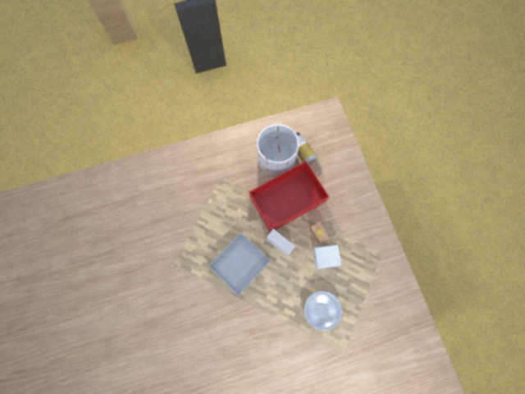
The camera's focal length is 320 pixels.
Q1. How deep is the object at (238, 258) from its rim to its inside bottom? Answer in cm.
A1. Roughly 2 cm

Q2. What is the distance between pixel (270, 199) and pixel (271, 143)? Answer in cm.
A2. Roughly 22 cm

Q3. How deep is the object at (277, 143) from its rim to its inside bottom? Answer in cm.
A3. Roughly 12 cm

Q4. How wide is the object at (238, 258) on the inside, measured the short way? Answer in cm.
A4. Roughly 14 cm

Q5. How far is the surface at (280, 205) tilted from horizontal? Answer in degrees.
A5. Roughly 0°

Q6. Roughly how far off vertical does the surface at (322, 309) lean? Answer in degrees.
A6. Roughly 90°

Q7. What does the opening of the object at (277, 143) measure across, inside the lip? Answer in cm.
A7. Roughly 14 cm

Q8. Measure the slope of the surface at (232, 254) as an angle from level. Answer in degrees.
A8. Roughly 0°

